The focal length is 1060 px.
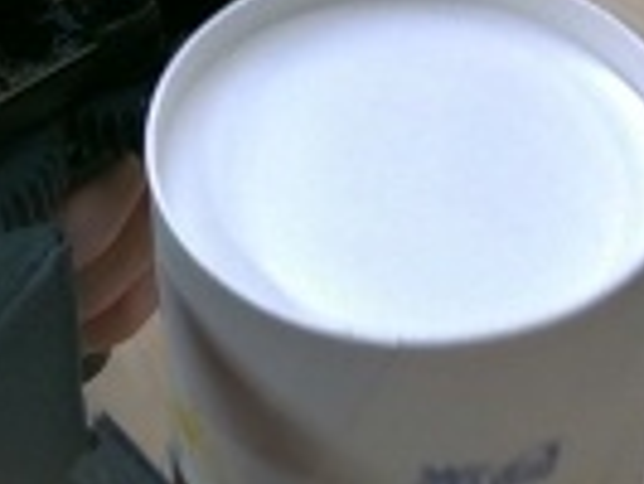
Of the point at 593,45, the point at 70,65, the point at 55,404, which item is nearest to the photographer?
the point at 55,404

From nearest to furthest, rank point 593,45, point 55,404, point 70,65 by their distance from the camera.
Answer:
1. point 55,404
2. point 593,45
3. point 70,65

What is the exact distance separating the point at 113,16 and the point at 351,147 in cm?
8.7

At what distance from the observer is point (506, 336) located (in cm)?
8.5

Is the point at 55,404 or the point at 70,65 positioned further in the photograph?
the point at 70,65

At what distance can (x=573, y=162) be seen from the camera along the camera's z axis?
0.101m

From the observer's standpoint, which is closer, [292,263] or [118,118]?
[292,263]

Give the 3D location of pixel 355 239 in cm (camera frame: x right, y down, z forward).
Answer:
(0.3, 0.0, 9.6)

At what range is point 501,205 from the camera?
9.8cm

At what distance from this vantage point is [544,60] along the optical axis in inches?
4.38

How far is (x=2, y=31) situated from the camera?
17.2cm

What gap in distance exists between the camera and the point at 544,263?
0.093 meters

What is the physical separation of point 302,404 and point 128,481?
47 millimetres

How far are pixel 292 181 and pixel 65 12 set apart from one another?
0.091m

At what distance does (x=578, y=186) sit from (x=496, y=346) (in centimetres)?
2.2

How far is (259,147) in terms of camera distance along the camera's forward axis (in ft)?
0.340

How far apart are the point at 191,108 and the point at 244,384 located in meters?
0.028

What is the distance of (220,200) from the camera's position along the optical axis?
100 millimetres

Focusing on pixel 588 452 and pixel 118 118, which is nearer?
pixel 588 452

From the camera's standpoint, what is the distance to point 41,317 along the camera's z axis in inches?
3.34

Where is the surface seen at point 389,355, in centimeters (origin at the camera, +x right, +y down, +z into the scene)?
(0.6, 0.9, 8.7)

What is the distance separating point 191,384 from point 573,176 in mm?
45

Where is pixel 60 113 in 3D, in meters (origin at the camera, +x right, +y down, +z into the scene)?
(-0.043, -0.021, 0.175)
